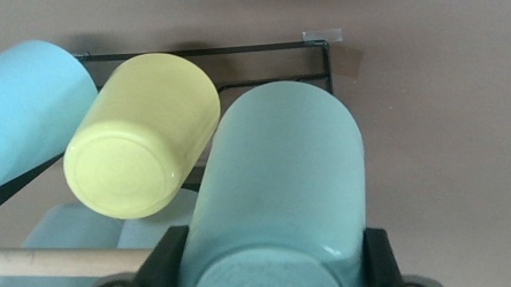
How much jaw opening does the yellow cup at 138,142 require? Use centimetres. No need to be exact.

approximately 6 centimetres

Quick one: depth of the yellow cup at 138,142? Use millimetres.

approximately 214 millimetres

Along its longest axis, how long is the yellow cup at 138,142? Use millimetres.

approximately 102 millimetres

